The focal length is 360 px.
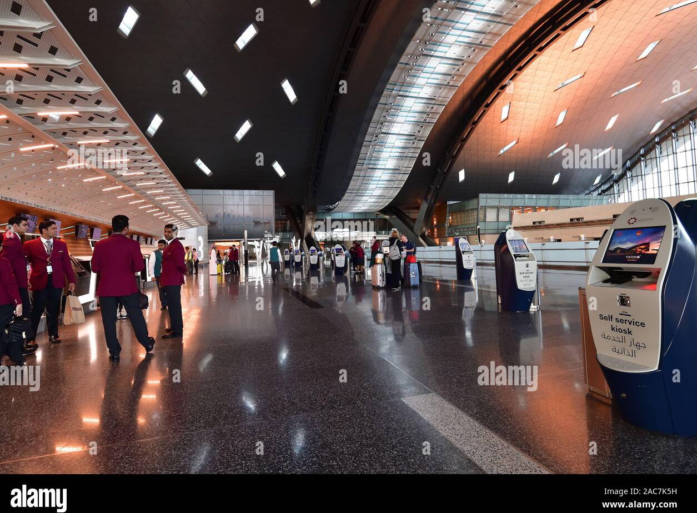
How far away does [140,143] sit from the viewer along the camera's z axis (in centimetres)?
1144

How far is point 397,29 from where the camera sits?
21.1 metres

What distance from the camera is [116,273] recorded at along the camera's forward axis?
4.74 metres

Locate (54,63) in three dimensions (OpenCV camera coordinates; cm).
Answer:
(-517, -339, 628)

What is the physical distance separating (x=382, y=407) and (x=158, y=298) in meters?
11.2

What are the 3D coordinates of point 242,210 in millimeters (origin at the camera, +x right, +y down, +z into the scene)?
(-12058, -5164, 40834)

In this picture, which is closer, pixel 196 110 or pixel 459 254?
pixel 459 254

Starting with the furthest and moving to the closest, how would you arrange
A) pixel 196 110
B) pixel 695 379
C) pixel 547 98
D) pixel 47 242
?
1. pixel 547 98
2. pixel 196 110
3. pixel 47 242
4. pixel 695 379

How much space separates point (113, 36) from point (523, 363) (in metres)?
25.9

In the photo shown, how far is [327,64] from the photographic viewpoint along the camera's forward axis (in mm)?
24741

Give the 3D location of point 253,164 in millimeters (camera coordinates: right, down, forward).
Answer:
(-9338, -9052, 35355)

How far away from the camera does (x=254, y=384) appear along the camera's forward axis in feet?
11.6

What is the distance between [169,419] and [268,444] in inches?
39.0

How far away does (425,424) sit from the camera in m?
2.56

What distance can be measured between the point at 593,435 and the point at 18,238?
708 cm

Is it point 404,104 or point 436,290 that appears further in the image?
point 404,104

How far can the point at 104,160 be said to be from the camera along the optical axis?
11.7 metres

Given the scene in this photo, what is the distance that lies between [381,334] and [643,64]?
4163cm

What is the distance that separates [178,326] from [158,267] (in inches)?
194

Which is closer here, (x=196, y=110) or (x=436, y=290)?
(x=436, y=290)

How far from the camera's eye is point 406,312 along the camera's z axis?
24.7 ft

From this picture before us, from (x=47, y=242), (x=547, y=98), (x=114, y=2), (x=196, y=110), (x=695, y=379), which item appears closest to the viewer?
(x=695, y=379)

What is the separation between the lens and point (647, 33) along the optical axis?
28.5 metres
